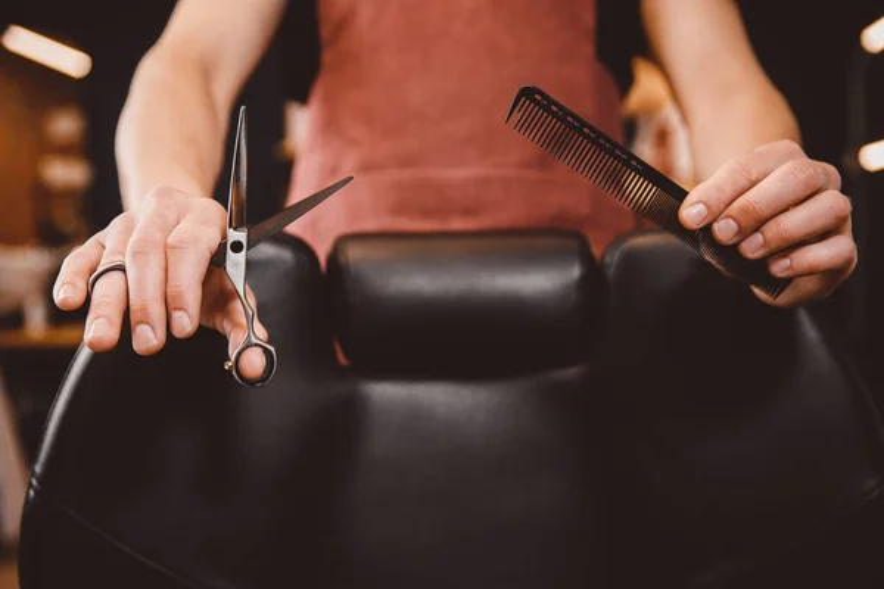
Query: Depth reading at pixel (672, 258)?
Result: 77.6 cm.
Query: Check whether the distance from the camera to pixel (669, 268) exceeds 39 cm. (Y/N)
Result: Y.
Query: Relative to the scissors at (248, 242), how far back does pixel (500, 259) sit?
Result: 11.6 cm.
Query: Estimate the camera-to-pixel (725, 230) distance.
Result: 69.9 cm.
